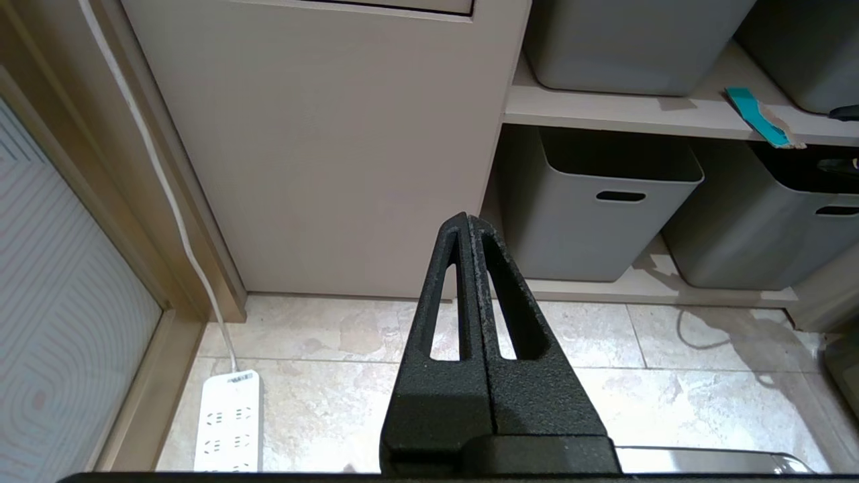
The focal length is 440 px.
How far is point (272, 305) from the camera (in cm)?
88.9
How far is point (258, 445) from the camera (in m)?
0.697
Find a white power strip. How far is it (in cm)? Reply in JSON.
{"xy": [231, 404], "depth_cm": 73.4}
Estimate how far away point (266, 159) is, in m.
0.601
